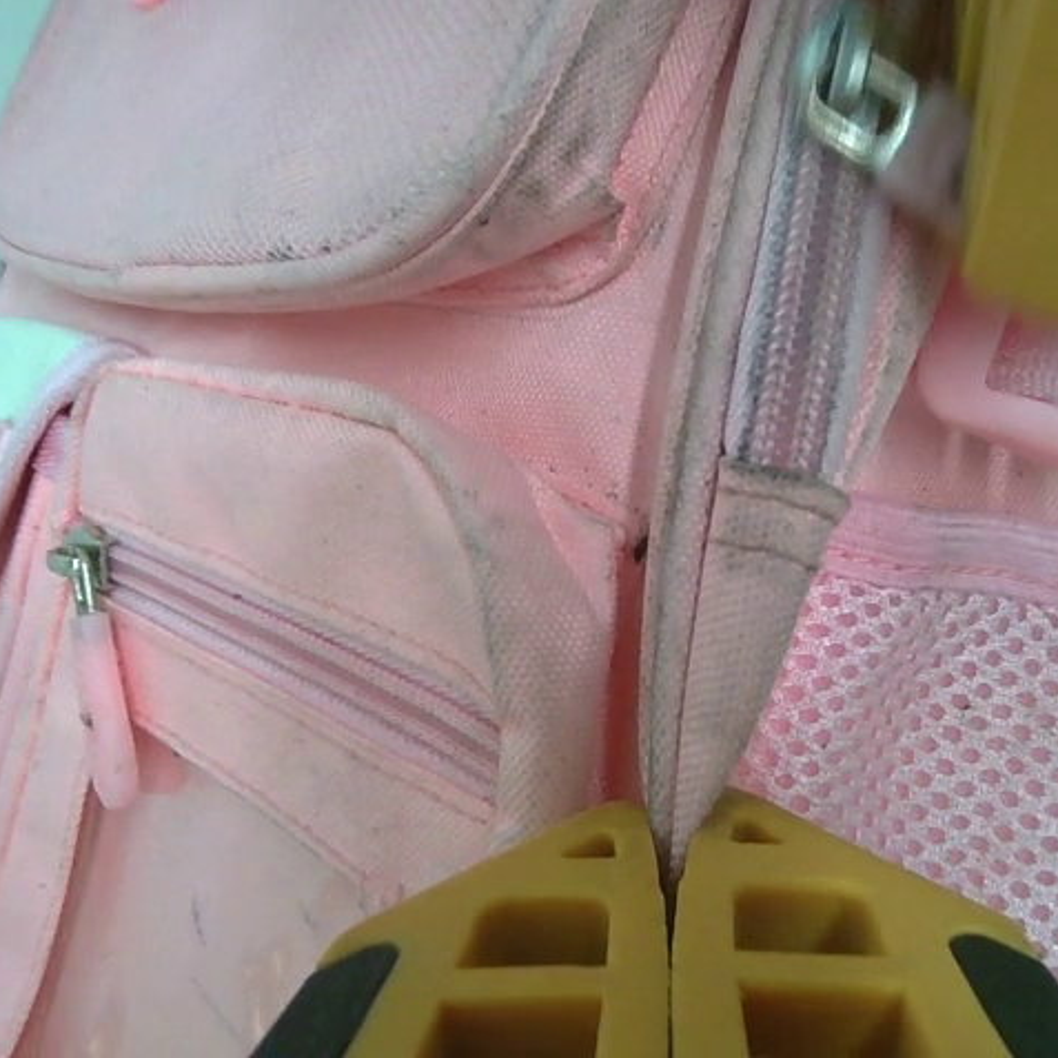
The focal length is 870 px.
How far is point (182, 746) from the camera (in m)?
0.131
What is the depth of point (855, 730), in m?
0.101
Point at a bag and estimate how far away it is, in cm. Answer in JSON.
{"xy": [462, 464], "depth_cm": 10.0}
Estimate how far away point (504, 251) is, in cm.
10.2
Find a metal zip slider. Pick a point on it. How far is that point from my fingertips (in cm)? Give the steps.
Where the fingertips would meet: at (665, 835), depth ≈ 9.4 cm
Metal zip slider: at (901, 127), depth ≈ 7.8 cm
Ahead = object depth - fingertip depth = 7.8 - 9.4 = -1.6 cm
Right of the fingertips ≈ 2.1 cm
Down from the fingertips ≈ -7.0 cm
Total distance = √(ahead² + right² + down²) = √((-1.6)² + 2.1² + (-7.0)²) = 7.5 cm
